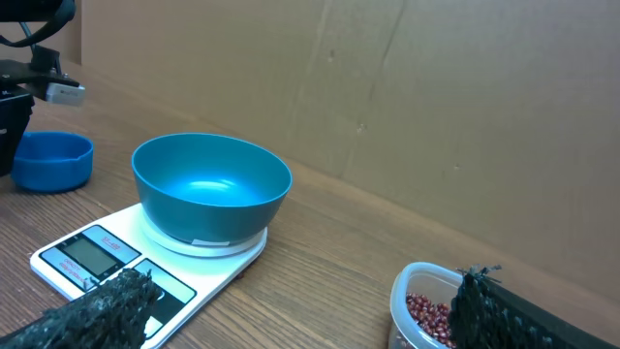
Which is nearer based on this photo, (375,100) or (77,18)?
(375,100)

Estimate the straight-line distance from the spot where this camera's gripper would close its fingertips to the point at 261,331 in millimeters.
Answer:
230

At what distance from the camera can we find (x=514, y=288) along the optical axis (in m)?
0.469

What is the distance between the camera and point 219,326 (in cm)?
28.5

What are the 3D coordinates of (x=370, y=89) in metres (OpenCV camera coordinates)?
(0.118, -0.156, 0.588)

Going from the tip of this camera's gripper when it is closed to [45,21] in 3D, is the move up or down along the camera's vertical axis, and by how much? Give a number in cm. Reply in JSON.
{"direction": "up", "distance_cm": 18.0}

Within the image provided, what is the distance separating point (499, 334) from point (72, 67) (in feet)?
3.527

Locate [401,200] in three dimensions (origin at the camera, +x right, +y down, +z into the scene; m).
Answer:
(0.186, 0.054, 0.620)

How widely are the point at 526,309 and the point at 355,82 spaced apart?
22.28 inches

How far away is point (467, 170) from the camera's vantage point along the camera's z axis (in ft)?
1.831

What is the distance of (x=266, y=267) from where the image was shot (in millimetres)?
369

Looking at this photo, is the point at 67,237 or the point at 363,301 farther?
the point at 363,301

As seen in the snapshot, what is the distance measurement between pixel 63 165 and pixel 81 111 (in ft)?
0.983

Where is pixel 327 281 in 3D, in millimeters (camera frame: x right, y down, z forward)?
(25, 130, 375)

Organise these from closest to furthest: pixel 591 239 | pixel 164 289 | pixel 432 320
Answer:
pixel 164 289 < pixel 432 320 < pixel 591 239

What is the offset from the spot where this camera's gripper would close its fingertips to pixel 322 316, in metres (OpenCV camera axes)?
(0.016, 0.115, 0.232)

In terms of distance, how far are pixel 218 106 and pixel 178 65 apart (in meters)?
0.142

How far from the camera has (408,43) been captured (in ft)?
1.780

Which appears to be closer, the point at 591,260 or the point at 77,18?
the point at 591,260

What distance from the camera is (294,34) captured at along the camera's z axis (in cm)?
61.7

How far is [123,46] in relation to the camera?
800 mm

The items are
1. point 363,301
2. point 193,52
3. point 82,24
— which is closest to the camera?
point 363,301

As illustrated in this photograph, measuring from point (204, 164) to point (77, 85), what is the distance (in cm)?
16.7

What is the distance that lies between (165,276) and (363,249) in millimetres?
268

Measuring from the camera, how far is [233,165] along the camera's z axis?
417 mm

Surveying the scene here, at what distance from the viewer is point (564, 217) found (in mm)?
518

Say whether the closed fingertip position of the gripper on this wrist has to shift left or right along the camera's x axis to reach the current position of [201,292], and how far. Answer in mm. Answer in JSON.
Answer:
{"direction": "left", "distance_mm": 97}
